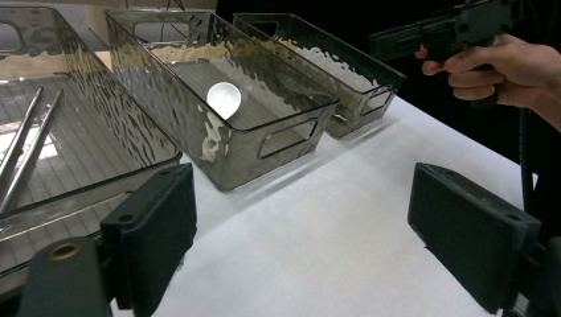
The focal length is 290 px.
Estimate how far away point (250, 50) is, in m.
0.400
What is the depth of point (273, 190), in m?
0.298
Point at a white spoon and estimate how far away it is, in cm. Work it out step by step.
Position in the image: (224, 99)
Opposite edges: (212, 86), (237, 110)
Size in pixels = sqrt((237 - 212)^2 + (110 - 86)^2) = 35 px
Physical size ≈ 4.6 cm
Distance from the camera = focal length * physical size / size in pixels = 290 * 4.6 / 35 = 38.1 cm
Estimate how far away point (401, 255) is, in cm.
28.0
